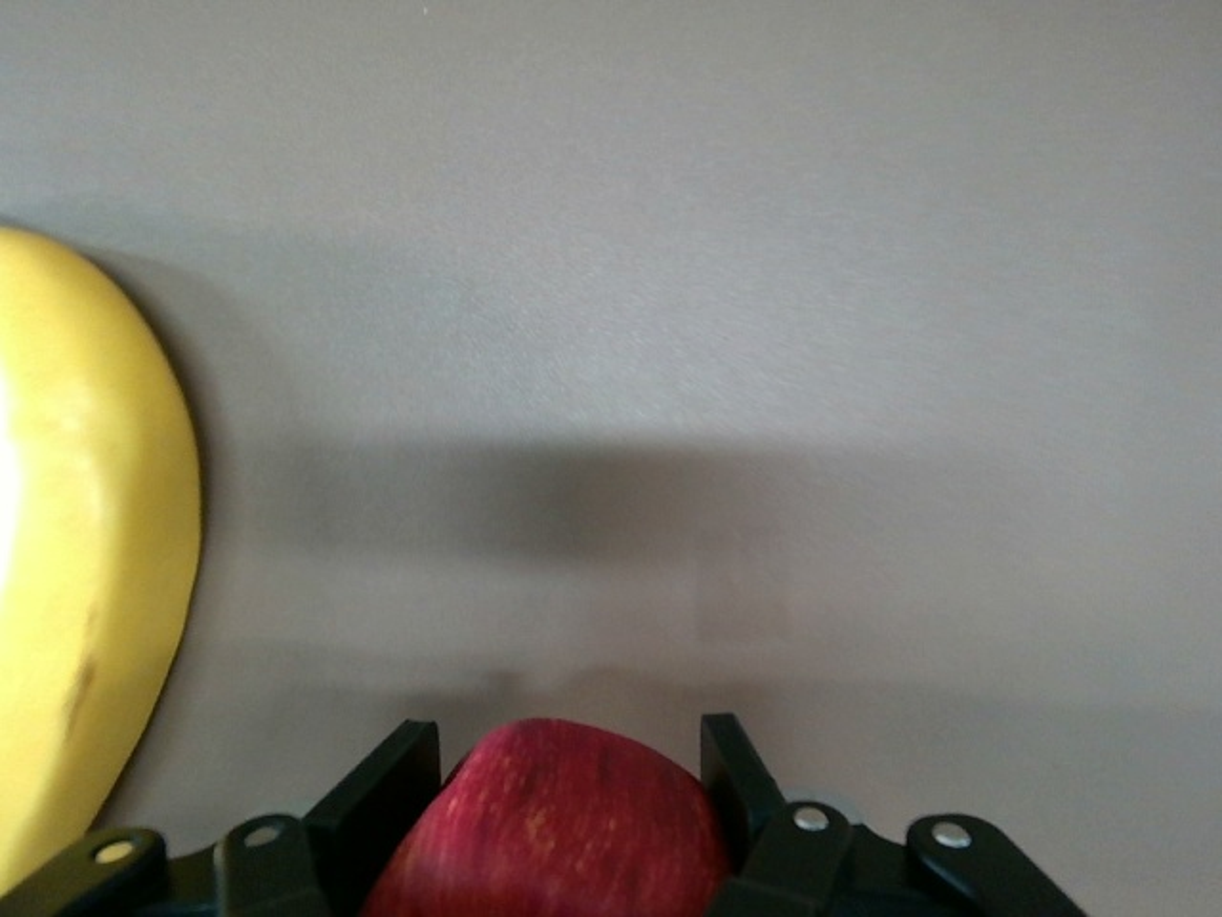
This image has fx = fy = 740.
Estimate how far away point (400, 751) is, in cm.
13.8
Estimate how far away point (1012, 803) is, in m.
0.188
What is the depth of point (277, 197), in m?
0.185
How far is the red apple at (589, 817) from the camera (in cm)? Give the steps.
Real size ≈ 4.7 cm
Edge pixels: (421, 817), (715, 817)
Size in pixels = 715 - 421 = 294 px
Distance from the camera = focal length · real size / size in pixels = 740 · 4.7 / 294 = 11.8 cm
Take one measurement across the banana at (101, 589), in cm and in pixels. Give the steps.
Real size ≈ 13.1 cm
Edge pixels: (101, 272), (101, 807)
Size in pixels = 807 - 272 = 535 px
